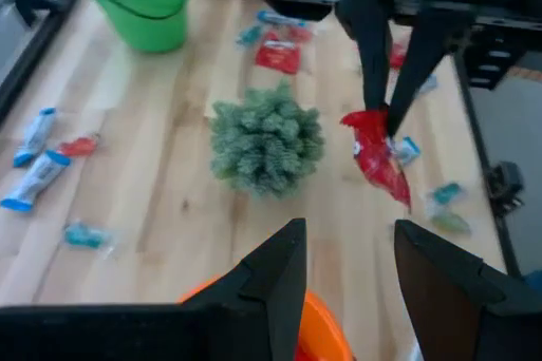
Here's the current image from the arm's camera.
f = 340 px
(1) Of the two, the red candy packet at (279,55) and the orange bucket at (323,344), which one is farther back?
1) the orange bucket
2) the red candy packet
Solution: 2
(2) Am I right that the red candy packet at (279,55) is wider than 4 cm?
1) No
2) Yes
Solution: 2
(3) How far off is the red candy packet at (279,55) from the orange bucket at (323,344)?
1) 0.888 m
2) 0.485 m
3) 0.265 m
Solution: 2
